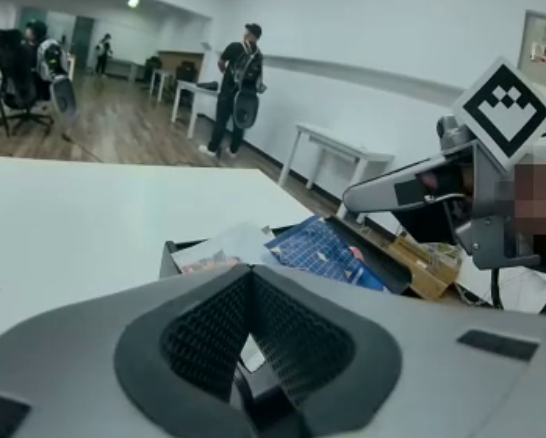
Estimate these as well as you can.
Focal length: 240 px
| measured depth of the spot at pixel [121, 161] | 191 cm |
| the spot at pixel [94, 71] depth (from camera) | 361 cm |
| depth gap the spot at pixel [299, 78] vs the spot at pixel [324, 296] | 248 cm |
